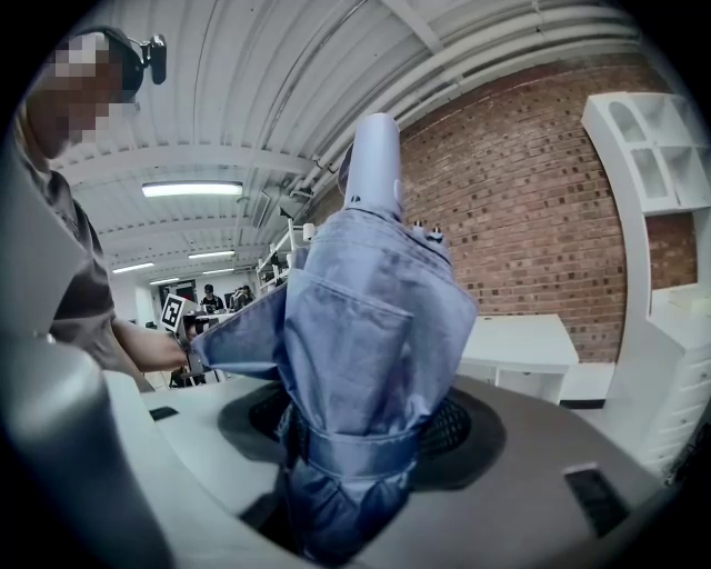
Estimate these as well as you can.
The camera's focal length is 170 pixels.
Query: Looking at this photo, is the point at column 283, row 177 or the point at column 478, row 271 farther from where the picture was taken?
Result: the point at column 283, row 177
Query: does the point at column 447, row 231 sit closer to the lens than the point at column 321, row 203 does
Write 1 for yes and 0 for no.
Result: 1
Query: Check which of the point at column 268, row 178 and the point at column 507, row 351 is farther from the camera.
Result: the point at column 268, row 178
